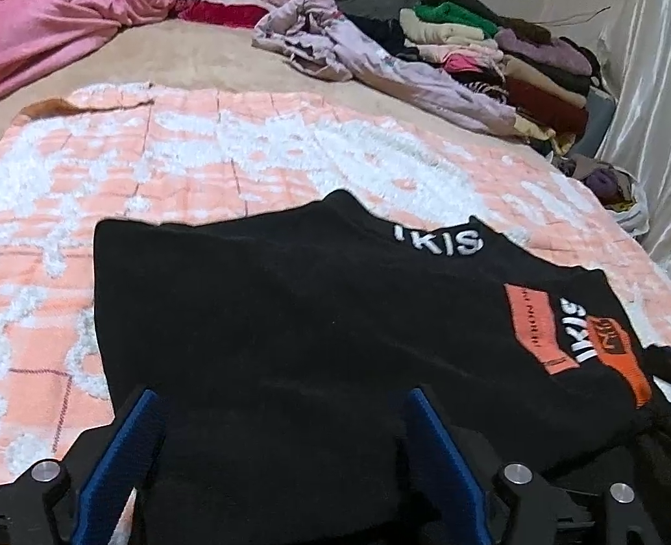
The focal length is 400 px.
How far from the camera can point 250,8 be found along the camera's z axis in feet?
4.150

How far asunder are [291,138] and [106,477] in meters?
0.387

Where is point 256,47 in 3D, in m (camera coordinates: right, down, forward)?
(-0.185, -0.583, 0.899)

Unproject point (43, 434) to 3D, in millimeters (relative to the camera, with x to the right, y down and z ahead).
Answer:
(-109, 61, 112)

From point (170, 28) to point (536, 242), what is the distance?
1.186 metres

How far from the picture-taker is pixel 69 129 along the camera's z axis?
30.7cm

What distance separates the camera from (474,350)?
0.664 feet

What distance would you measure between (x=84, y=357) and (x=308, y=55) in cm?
78.6

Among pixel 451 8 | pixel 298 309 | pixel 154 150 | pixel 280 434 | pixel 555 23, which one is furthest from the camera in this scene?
pixel 555 23

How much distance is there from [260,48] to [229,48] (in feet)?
0.325

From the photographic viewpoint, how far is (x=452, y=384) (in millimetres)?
169

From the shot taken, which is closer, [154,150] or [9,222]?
[9,222]

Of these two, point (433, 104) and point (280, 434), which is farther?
point (433, 104)

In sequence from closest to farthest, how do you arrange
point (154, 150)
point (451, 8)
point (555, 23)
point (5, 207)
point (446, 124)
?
point (5, 207) < point (154, 150) < point (446, 124) < point (451, 8) < point (555, 23)

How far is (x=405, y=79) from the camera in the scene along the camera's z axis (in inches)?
34.04

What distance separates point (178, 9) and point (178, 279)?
157.9 cm

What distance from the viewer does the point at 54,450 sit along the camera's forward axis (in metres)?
0.110

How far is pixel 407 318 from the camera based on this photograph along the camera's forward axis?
7.87 inches

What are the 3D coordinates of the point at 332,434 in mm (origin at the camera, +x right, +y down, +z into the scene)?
(0, 55, 130)

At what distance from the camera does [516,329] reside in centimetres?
23.5

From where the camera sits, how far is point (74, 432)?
0.388 feet

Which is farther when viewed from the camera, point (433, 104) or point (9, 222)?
point (433, 104)

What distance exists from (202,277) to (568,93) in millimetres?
2011
